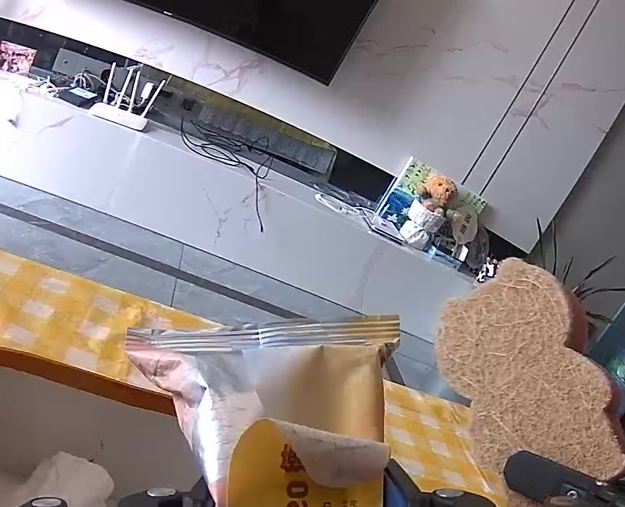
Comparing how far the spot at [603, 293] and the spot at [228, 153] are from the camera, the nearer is the spot at [228, 153].
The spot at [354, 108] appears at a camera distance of 1.87 metres.
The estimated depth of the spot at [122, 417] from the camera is 0.30 metres.
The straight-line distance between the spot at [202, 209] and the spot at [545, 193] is 1.41 metres.
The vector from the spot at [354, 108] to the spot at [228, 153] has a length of 0.48 metres.
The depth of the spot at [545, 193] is 2.10 metres.
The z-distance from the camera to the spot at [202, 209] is 1.69 metres.
